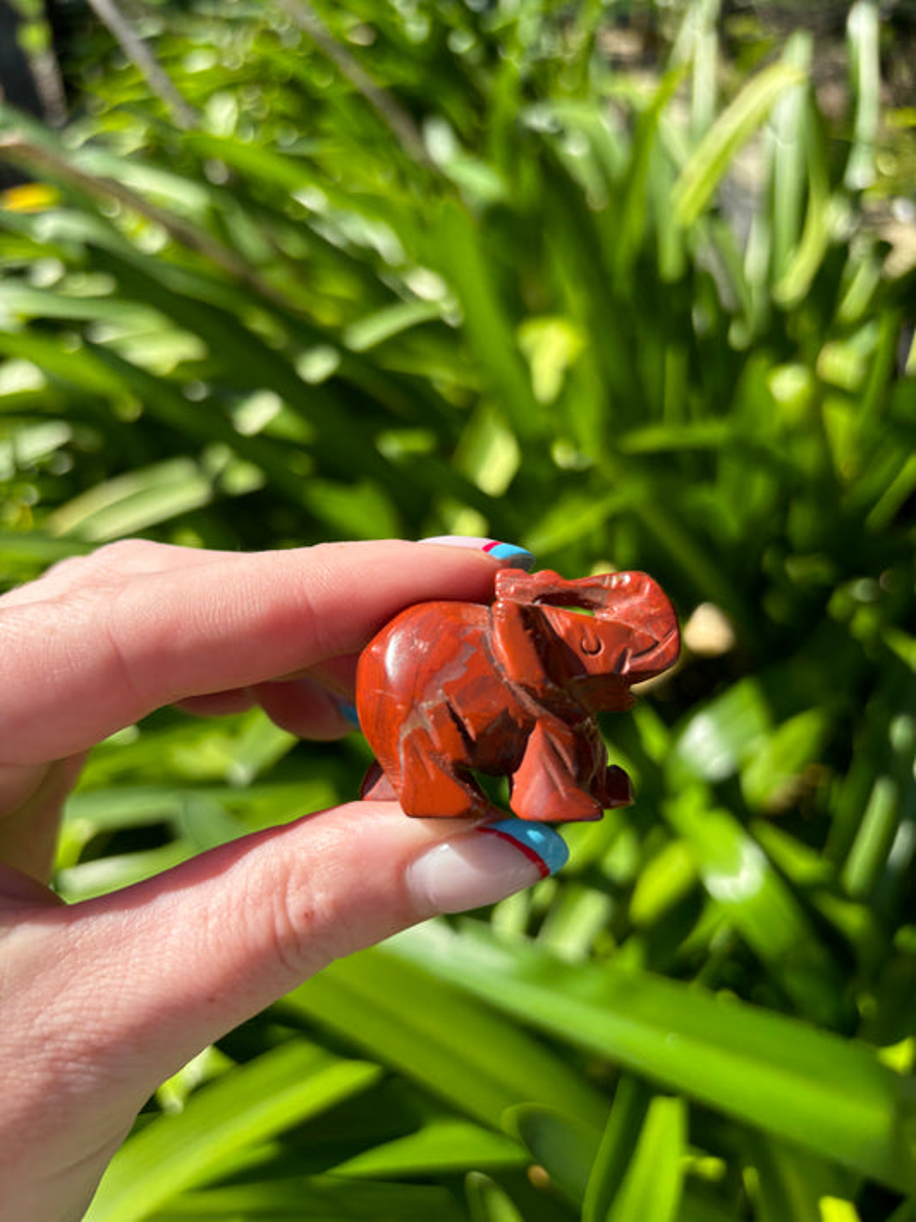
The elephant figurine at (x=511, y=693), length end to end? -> 4.8 cm
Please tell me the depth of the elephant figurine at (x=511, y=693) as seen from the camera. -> 18.0 cm
